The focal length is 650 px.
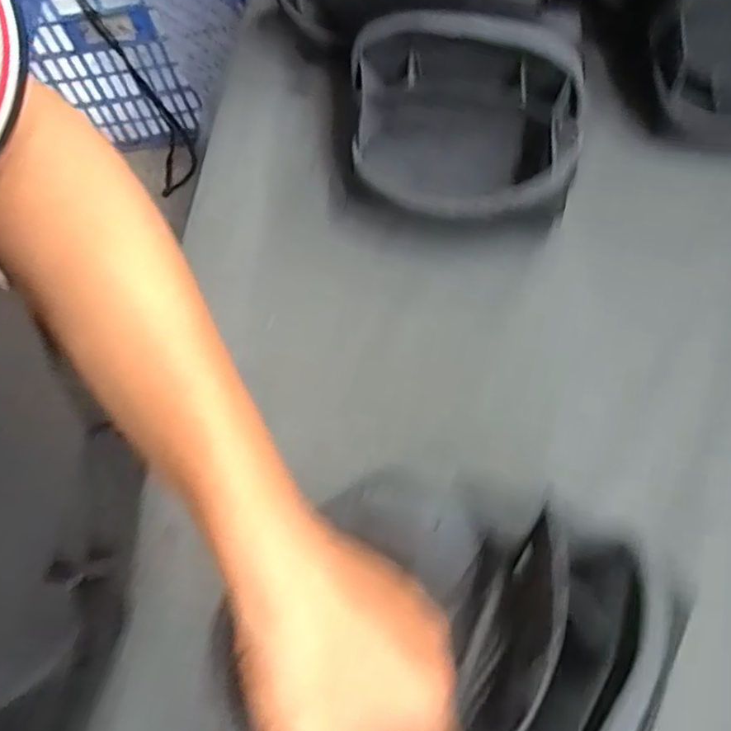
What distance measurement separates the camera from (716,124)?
0.460 m

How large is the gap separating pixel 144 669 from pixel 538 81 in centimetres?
42.9

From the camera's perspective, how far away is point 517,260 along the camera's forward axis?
1.934 ft

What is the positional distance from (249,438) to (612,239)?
42.2 centimetres

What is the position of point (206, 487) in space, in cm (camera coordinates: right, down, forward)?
(-5.3, 3.9, 23.9)

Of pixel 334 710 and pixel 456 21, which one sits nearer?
pixel 334 710

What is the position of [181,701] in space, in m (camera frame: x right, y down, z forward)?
(-0.095, 0.173, 0.396)

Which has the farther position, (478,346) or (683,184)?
(478,346)

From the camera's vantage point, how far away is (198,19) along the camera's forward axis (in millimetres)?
1449

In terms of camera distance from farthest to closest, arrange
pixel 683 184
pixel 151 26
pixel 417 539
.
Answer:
pixel 151 26 → pixel 683 184 → pixel 417 539

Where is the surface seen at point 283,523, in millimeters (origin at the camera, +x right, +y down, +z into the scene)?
(-27, 52, 242)

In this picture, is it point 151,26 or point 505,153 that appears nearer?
point 505,153

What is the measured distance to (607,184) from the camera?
20.67 inches

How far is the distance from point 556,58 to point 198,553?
38.7 centimetres

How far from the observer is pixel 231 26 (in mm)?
1448

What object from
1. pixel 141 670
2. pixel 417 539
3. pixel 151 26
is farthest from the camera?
pixel 151 26

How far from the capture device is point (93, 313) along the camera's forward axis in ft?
0.848

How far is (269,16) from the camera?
0.635 m

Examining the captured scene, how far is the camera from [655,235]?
0.539m

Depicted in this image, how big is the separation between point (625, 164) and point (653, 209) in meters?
0.049

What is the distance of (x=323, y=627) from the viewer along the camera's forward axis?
0.232 m

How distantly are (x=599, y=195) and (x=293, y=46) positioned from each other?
333 millimetres

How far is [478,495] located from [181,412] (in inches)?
5.19
